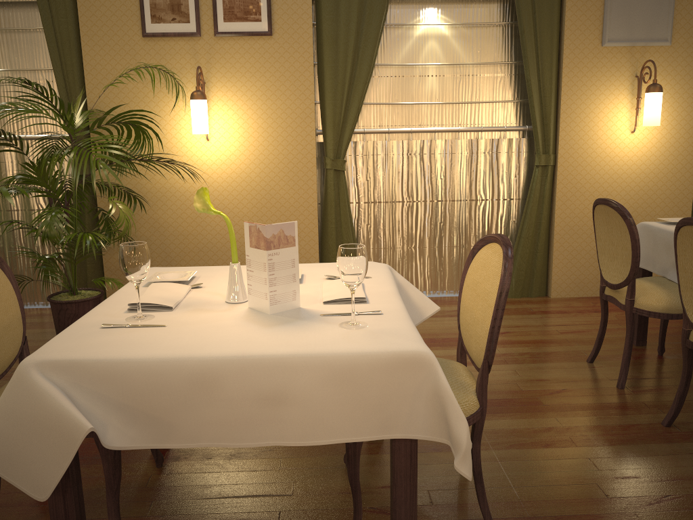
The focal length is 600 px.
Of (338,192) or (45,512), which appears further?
(338,192)

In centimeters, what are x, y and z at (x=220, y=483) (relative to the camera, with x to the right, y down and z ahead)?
(-48, 85, 228)

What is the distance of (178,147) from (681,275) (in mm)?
3400

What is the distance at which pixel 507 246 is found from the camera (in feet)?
6.17

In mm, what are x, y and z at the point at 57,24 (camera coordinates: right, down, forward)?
(-2053, -1673, 4268)

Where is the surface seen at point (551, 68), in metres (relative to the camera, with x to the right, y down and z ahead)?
(1.52, -1.43, 4.46)

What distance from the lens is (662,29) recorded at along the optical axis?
173 inches

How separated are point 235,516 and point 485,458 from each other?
1.01 m

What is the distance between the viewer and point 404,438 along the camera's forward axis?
1.56 metres

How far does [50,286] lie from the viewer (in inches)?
189

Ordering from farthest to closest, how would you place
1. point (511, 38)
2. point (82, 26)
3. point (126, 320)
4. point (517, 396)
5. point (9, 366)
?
point (511, 38), point (82, 26), point (517, 396), point (9, 366), point (126, 320)

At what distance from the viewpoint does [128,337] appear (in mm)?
1629

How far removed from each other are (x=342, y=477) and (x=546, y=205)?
3.10m

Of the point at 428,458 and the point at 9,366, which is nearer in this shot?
the point at 9,366

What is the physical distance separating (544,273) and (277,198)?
2.20m

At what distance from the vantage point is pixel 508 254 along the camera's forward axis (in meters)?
1.85

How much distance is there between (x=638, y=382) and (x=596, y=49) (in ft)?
8.40

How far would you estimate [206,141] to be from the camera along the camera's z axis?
14.6 ft

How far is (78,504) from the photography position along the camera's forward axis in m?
1.62

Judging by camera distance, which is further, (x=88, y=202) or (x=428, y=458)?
(x=88, y=202)

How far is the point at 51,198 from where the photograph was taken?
3945 mm

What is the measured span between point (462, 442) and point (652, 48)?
411cm

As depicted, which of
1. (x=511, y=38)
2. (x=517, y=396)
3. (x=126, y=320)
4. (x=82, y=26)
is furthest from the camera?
(x=511, y=38)
